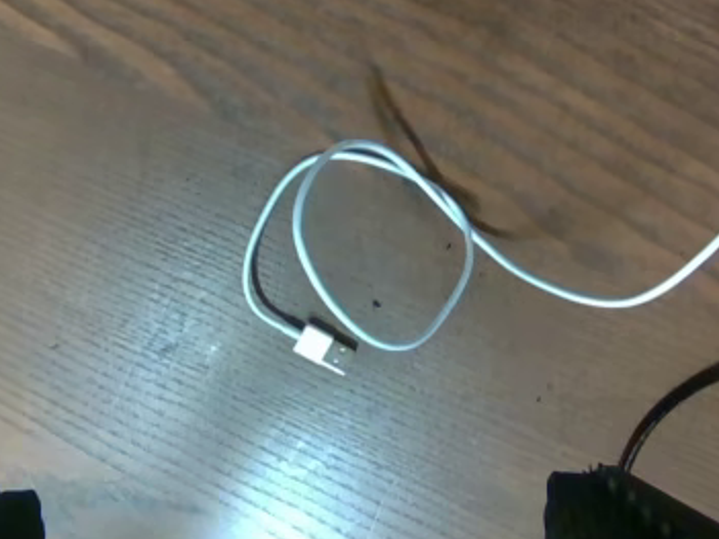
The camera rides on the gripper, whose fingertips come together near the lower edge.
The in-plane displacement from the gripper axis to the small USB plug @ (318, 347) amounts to 0.5 inches right and 3.3 inches down.
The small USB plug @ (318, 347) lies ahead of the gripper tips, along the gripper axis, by 7.0 inches.
